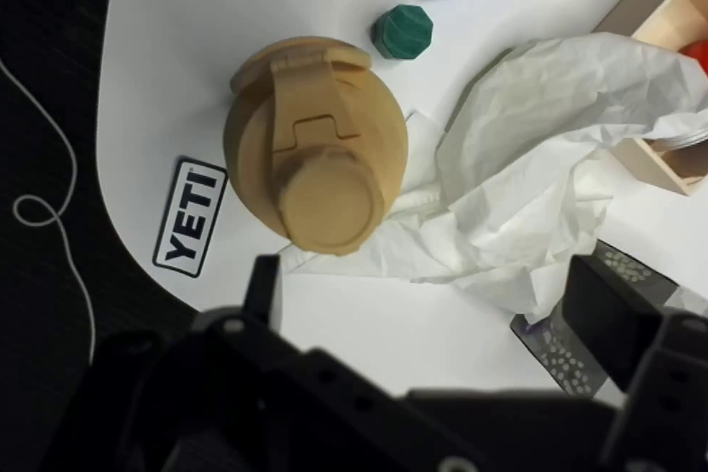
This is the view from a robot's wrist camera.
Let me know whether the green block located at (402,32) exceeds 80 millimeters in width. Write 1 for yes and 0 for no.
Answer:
0
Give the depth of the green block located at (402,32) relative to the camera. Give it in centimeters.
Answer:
Close to 40.6 centimeters.
